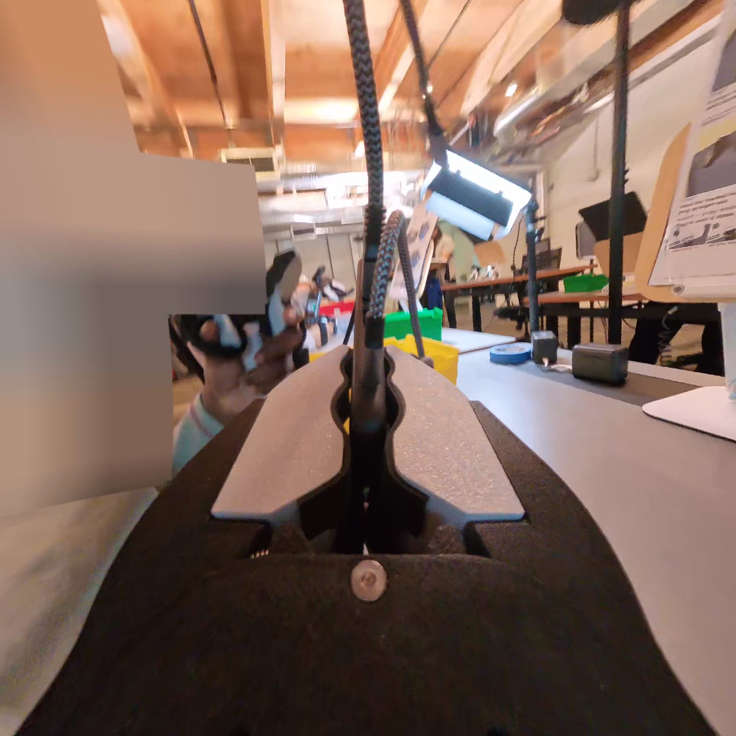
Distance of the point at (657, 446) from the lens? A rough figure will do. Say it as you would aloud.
thirty-five centimetres
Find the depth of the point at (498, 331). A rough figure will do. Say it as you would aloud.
three hundred ninety-two centimetres
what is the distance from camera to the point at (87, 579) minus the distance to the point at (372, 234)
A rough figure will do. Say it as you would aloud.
nine centimetres
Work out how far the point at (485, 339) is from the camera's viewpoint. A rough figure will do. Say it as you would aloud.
one hundred one centimetres
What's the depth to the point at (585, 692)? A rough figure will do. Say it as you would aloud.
four centimetres
